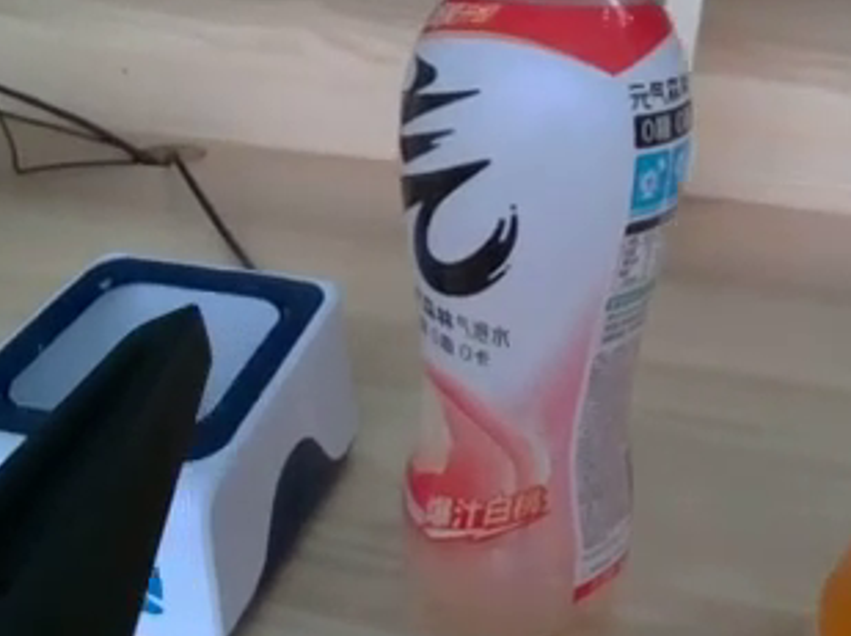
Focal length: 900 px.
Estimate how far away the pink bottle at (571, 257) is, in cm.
19.7
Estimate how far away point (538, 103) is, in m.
0.17
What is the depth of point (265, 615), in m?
0.26
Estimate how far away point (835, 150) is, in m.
0.51
